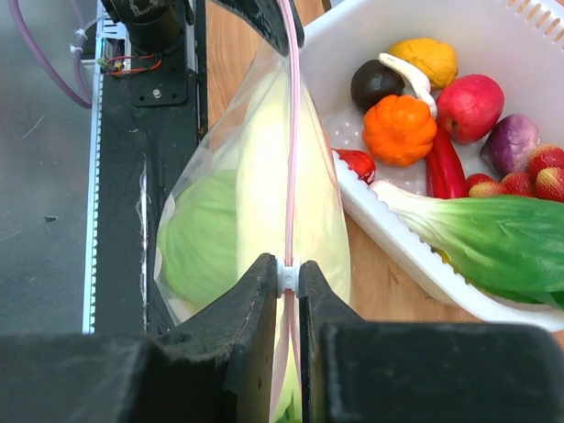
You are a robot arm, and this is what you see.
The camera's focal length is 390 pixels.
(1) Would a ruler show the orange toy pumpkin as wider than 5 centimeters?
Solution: yes
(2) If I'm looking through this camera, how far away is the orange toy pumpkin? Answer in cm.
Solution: 42.2
